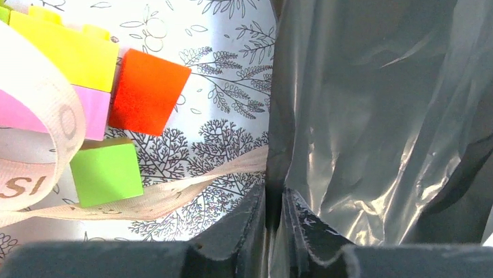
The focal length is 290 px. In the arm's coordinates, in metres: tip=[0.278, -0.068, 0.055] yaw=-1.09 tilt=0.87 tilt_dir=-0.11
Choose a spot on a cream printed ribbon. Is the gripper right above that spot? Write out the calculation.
Cream printed ribbon: at (36, 83)
Where the gripper would land: (236, 176)
Gap right in the picture ≈ -0.089 m
Gap up in the picture ≈ 0.051 m
Picture right, in the arm's axes = (cos(yaw), sin(yaw)) = (cos(-1.09), sin(-1.09)) = (0.462, -0.887)
Picture up, in the arm's axes = (-sin(yaw), cos(yaw)) = (0.887, 0.462)
Move = gap right · picture right + gap up · picture up = -0.089 · (0.462, -0.887) + 0.051 · (0.887, 0.462) = (0.004, 0.103) m
Goal = tip + move = (0.278, -0.068) + (0.004, 0.103) = (0.282, 0.035) m
Length of the move = √(0.004² + 0.103²) = 0.103 m
Lined up (within 0.02 m)? 0.103 ≥ 0.02, so no
